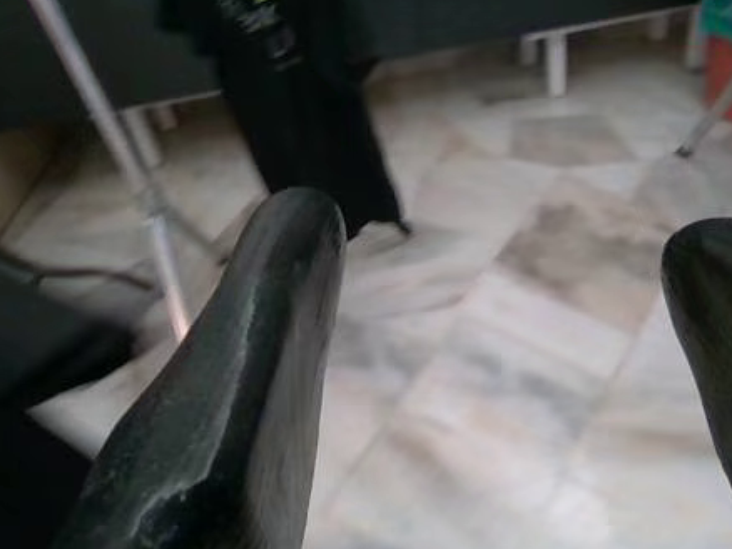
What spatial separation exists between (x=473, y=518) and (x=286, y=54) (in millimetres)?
648

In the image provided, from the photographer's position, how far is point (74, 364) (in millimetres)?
326

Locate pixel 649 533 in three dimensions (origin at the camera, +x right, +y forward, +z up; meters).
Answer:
(0.335, 0.769, -0.306)

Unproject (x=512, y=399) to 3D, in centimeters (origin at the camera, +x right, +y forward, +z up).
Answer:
(20.8, 93.5, -17.7)

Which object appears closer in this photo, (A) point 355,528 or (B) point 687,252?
(B) point 687,252

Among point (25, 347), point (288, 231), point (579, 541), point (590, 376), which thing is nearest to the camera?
point (288, 231)

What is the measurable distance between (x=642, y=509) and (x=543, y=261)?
18.19 inches

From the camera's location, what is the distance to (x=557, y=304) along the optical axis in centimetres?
105.2

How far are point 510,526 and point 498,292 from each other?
1.325 feet

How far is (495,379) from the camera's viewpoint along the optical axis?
96.7 centimetres

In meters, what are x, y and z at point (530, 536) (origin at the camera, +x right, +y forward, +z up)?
(0.199, 0.792, -0.315)

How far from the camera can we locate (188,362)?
65 mm

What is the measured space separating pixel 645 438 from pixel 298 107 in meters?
0.65

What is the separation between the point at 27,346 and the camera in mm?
312

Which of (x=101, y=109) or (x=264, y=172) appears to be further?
(x=264, y=172)

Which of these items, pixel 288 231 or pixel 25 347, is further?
pixel 25 347

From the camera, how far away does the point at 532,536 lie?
0.79m

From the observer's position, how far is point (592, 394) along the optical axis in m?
0.92

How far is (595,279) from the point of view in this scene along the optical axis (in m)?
1.08

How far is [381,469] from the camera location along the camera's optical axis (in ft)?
2.93

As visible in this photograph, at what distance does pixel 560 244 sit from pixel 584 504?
491mm

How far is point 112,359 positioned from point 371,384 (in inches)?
26.81

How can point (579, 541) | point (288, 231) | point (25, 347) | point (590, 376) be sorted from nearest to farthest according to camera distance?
point (288, 231) → point (25, 347) → point (579, 541) → point (590, 376)
